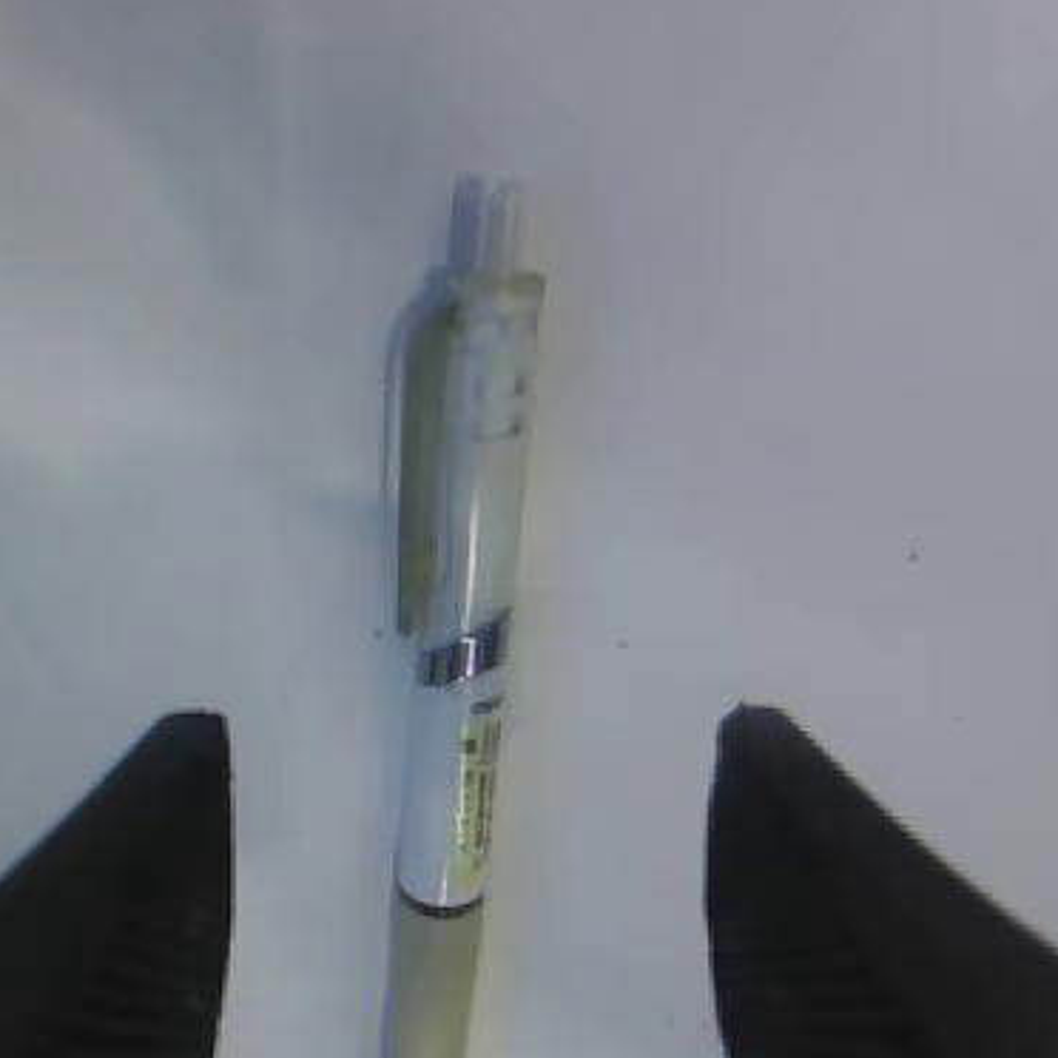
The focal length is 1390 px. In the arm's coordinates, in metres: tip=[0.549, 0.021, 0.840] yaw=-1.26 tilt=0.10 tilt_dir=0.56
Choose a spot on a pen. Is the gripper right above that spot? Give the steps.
Pen: pixel (459, 692)
Spot straight below the gripper: (479, 587)
Error right in the picture ≈ -0.002 m
Error up in the picture ≈ -0.014 m
Picture right, in the arm's axes = (cos(yaw), sin(yaw)) = (cos(-1.26), sin(-1.26)) = (0.306, -0.952)
Picture up, in the arm's axes = (-sin(yaw), cos(yaw)) = (0.952, 0.306)
Move = error right × picture right + error up × picture up = -0.002 × (0.306, -0.952) + (-0.014) × (0.952, 0.306) = (-0.014, -0.002) m
Target = tip + move = (0.549, 0.021) + (-0.014, -0.002) = (0.535, 0.019) m
Length of the move = √((-0.014)² + (-0.002)²) = 0.014 m
Lined up (within 0.02 m)? 0.014 < 0.02, so yes
